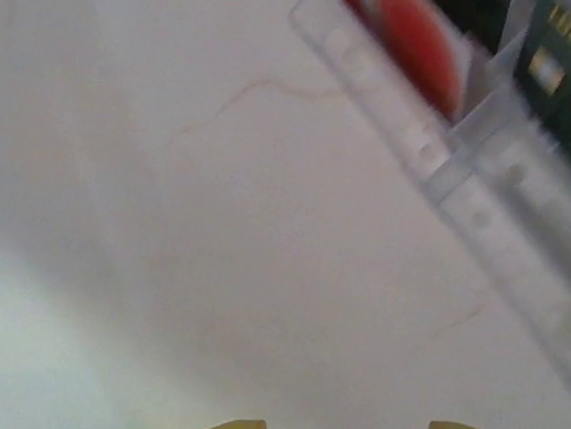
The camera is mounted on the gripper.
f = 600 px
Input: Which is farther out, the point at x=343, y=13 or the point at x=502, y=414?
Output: The point at x=343, y=13 is more distant.
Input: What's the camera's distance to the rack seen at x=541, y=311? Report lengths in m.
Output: 0.227 m.
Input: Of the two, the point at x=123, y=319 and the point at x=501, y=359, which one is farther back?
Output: The farther one is the point at x=123, y=319.
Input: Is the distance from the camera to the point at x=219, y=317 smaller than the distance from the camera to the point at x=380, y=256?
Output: no
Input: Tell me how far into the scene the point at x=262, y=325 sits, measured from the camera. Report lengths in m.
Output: I'd estimate 0.302 m.
